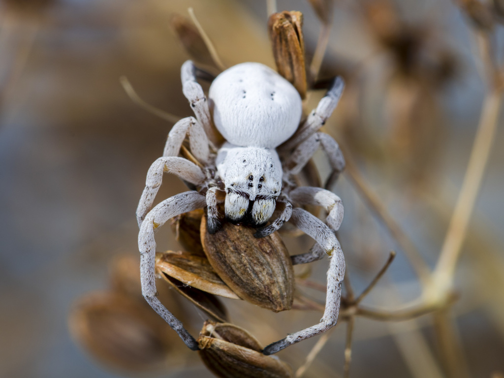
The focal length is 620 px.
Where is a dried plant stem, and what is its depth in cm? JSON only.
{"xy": [468, 190], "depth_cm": 5.2}
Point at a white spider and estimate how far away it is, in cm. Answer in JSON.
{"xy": [247, 173], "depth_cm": 3.8}
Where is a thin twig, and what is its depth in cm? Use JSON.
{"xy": [386, 220], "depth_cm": 4.7}
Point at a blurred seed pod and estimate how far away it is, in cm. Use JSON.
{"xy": [127, 323], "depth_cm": 4.9}
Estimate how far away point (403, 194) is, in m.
0.064
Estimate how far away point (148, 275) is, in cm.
3.7
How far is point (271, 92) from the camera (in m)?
0.040
